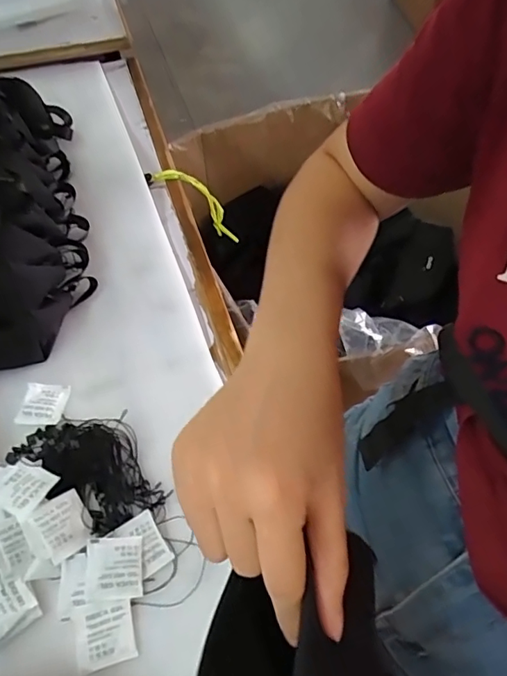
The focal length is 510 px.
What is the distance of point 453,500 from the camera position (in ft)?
1.06

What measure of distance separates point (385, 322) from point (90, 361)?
0.40 m

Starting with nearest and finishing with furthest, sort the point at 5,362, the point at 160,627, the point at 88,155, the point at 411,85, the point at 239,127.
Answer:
the point at 411,85, the point at 160,627, the point at 5,362, the point at 88,155, the point at 239,127

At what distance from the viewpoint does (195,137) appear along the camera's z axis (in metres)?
0.95

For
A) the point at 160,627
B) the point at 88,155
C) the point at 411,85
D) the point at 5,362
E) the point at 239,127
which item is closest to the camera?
the point at 411,85

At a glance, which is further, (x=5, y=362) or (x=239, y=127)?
(x=239, y=127)

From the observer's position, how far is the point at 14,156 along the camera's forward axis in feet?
1.70

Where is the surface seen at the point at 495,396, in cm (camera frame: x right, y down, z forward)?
(12.6, 3.1, 26.7)

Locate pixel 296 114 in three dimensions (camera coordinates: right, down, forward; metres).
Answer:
(0.092, -0.474, 1.084)

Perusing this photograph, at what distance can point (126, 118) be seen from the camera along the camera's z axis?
0.70 metres

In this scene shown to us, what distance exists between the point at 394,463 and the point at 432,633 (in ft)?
0.35

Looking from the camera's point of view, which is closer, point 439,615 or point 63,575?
point 439,615

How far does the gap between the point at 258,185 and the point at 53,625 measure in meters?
0.95

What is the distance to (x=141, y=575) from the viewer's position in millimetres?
373

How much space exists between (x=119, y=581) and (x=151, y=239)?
35.5 centimetres

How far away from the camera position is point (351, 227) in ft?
1.18

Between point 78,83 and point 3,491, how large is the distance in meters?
0.56

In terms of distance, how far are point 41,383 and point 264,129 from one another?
0.78m

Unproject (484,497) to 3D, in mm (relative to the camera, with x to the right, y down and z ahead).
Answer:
(132, 91, 294)

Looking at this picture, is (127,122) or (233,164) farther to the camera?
(233,164)

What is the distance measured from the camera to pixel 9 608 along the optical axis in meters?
0.36

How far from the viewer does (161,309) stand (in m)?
0.52

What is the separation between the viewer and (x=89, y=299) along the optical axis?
1.701ft
